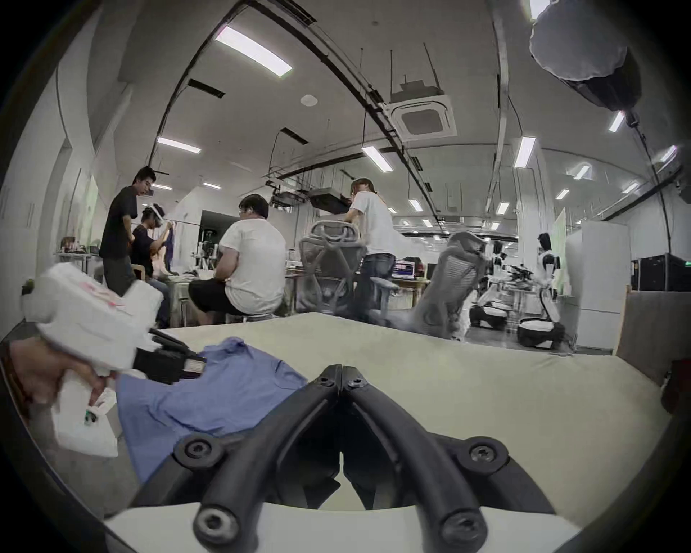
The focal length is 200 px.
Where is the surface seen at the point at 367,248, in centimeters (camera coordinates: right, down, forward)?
(17.1, -21.8, 155.7)

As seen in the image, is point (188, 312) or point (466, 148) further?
point (466, 148)

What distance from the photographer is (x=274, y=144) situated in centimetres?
570.1

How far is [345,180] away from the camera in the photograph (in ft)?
24.219

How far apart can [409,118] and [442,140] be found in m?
3.443

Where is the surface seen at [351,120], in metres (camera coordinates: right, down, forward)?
(0.142, -4.146, 4.405)

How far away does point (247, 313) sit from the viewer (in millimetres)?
1173

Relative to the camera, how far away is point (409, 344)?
852mm

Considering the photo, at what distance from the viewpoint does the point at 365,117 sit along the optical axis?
13.641ft

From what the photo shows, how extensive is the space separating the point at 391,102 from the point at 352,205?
215.1 centimetres

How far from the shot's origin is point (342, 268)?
5.184ft

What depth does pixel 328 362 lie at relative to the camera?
2.077 ft

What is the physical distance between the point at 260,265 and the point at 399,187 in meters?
7.199

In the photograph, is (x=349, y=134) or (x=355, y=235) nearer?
(x=355, y=235)

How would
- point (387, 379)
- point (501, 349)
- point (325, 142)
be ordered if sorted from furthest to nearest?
point (325, 142) → point (501, 349) → point (387, 379)

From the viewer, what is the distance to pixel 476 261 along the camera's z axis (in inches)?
37.99

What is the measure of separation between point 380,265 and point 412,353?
862mm

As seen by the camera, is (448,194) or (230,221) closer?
(230,221)

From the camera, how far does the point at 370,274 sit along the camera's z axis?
1.528 meters

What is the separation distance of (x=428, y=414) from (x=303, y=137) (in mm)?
6986

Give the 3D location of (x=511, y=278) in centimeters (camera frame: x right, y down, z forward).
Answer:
(270.0, 3.6, 261.6)

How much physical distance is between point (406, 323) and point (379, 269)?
0.494 meters

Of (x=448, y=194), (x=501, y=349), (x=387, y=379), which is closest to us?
(x=387, y=379)
